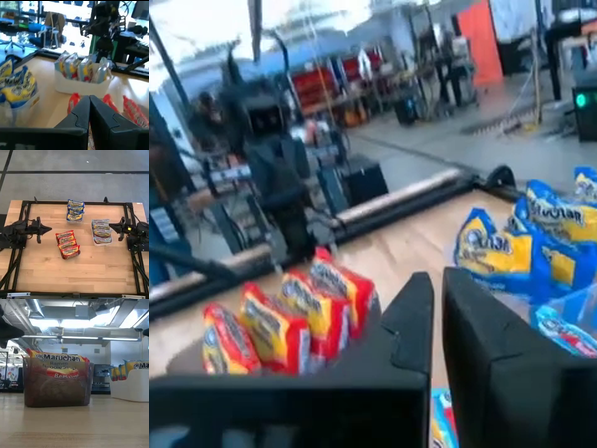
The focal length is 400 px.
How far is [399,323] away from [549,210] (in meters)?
0.344

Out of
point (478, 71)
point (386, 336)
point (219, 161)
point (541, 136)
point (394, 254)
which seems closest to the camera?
point (386, 336)

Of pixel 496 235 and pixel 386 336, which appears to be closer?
pixel 386 336

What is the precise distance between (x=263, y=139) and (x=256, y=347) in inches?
11.08

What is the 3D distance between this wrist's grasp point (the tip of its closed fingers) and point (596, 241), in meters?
0.294

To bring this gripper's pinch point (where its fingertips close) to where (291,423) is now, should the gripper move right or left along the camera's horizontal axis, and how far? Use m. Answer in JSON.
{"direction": "left", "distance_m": 0.023}

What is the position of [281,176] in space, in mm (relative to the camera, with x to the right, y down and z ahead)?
(-117, -62, 528)

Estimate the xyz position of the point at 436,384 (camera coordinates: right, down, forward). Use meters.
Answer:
(0.059, 0.147, 0.368)

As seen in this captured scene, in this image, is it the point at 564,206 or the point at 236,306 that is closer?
the point at 564,206

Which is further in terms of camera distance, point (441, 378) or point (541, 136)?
point (541, 136)

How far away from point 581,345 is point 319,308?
23.2 centimetres

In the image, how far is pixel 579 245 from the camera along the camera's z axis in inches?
13.64

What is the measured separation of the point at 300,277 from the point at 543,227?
255 mm

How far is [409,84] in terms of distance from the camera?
15.405 ft

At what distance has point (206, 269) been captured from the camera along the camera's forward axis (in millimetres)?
750

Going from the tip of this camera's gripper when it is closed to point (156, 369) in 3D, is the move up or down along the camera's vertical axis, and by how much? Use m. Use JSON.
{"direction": "down", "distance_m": 0.185}

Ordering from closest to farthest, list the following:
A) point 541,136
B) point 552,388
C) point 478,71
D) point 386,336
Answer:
1. point 552,388
2. point 386,336
3. point 541,136
4. point 478,71

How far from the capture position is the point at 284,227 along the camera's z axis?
0.733m

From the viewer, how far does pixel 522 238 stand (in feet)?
1.119

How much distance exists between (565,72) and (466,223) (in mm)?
3952

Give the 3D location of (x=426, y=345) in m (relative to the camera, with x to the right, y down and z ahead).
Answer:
(0.009, 0.020, 0.065)

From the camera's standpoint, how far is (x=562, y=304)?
0.340 meters

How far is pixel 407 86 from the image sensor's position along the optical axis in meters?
4.703

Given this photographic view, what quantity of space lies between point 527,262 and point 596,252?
0.062m

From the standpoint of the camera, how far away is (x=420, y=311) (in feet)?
0.259

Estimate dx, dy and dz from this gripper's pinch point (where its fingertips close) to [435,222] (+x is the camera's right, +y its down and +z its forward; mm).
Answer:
(98, -22, 616)

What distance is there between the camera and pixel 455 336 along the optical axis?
0.083 meters
